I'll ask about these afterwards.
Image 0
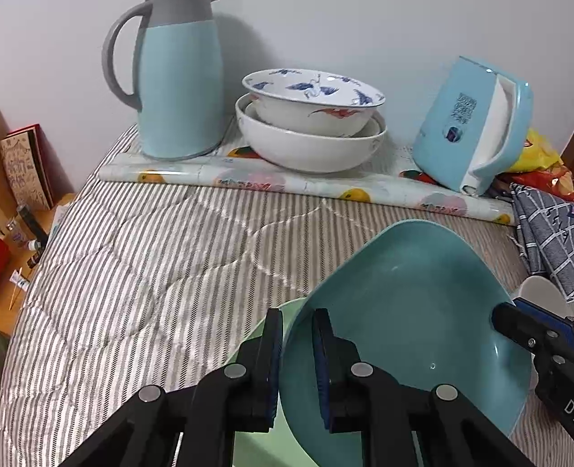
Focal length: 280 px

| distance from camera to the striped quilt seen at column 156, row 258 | 251 mm |
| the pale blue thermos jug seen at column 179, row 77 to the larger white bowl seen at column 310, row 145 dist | 175 mm |
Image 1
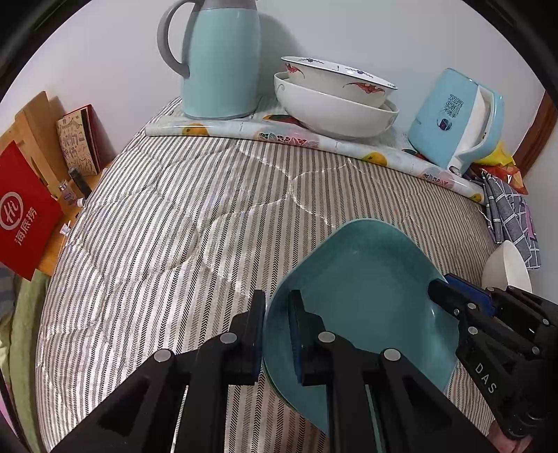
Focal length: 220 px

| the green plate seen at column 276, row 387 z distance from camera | 95 mm |
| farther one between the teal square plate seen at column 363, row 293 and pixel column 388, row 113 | pixel column 388, row 113 |
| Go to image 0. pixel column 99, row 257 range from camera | 243 mm |
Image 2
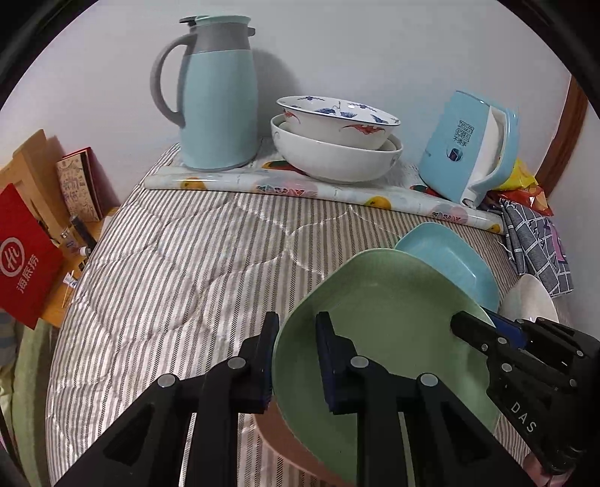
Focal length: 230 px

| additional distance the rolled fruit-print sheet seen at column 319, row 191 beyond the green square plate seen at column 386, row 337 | 140 mm |
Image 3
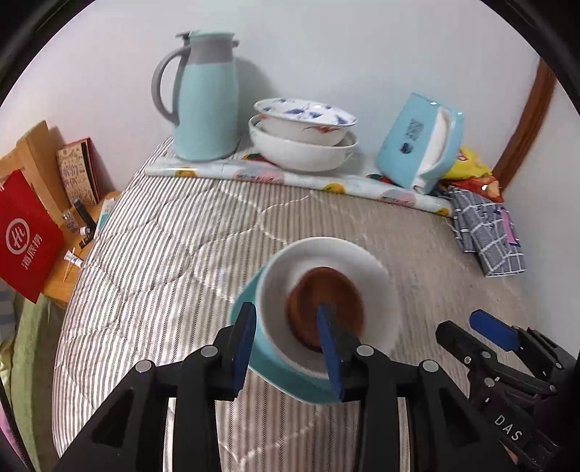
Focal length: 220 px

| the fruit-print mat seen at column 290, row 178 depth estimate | 337 mm |
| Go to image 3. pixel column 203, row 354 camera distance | 75 mm |
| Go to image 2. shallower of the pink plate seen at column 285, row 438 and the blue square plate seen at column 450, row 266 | the pink plate |
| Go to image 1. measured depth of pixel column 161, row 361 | 62 mm |
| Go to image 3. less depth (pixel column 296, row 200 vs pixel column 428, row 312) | pixel column 428, row 312 |
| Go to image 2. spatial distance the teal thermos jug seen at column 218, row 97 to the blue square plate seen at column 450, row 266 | 362 mm |
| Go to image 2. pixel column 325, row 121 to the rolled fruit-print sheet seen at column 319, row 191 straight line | 88 mm |
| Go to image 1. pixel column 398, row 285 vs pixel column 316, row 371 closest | pixel column 316, row 371 |
